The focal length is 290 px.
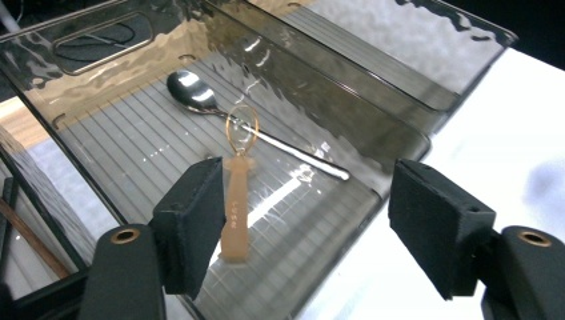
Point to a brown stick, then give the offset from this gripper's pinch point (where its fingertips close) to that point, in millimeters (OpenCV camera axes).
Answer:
(37, 244), offset (-163, 46, 66)

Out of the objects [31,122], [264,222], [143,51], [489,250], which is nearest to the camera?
[489,250]

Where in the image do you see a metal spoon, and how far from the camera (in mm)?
[200,100], 259 mm

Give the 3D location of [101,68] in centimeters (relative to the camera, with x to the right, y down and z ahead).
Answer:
(-16.1, -8.1, 25.6)

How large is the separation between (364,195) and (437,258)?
158mm

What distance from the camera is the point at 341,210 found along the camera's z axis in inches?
8.77

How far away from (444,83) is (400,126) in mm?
177

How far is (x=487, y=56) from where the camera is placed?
0.885ft

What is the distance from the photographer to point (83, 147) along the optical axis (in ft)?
0.778

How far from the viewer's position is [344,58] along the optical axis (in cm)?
20.7

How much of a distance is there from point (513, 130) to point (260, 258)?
0.278 m

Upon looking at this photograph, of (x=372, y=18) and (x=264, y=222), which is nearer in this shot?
(x=264, y=222)

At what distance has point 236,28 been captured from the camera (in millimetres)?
246

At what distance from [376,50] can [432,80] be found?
0.074 m

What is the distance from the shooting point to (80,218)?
0.203 m

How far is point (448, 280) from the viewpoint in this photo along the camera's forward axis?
72 mm

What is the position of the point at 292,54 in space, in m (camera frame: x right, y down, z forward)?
(0.008, -0.083, 0.226)

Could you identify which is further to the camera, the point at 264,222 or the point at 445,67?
the point at 445,67

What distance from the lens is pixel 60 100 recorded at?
243 mm
